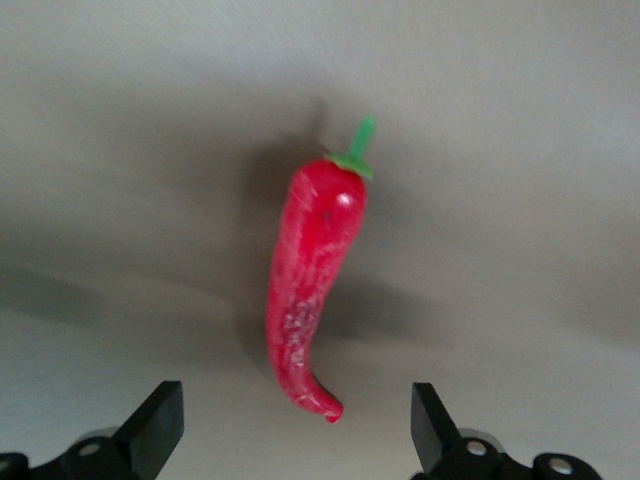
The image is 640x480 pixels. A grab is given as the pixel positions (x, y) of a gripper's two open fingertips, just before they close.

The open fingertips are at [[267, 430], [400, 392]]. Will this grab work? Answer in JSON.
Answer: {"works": false, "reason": "slips"}

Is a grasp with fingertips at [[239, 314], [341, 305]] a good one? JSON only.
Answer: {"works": true}

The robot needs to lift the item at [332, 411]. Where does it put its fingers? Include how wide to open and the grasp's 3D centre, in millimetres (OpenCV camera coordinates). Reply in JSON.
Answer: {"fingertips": [[240, 303], [340, 299]], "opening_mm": 48, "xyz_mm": [-15, 27, 185]}

